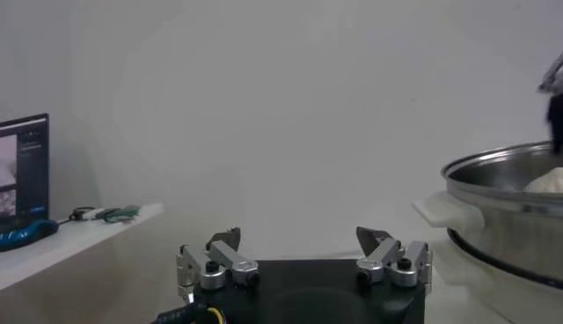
camera depth of the point at 220,230: 28.0 inches
camera range to the point at 172,131: 27.3 inches
the point at 486,142 or the point at 131,148 in front: the point at 486,142
the point at 316,203 depth: 26.5 inches
camera depth of the point at 100,68: 27.5 inches
depth of the point at 181,66: 26.5 inches
the point at 100,68 to the point at 220,230 straight line: 19.4 inches
